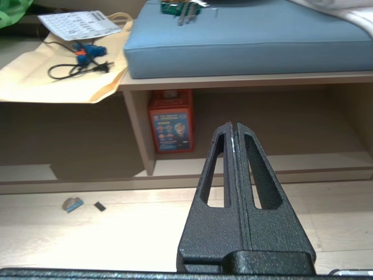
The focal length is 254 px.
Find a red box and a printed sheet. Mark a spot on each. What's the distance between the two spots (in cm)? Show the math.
Red box: pixel (171, 120), depth ~ 83.5 cm
Printed sheet: pixel (78, 24), depth ~ 82.2 cm
Gap across the image ~ 43.7 cm
Depth gap = 83.5 - 82.2 = 1.3 cm
Total distance = sqrt(gap across the image**2 + depth gap**2) = sqrt(43.7**2 + 1.3**2) = 43.7 cm
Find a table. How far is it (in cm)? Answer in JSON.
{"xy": [272, 77], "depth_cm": 63.8}
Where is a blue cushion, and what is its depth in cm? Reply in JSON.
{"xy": [257, 42], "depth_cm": 59.6}
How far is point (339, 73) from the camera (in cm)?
64.8
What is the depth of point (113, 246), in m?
0.754
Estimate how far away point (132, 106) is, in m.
0.666
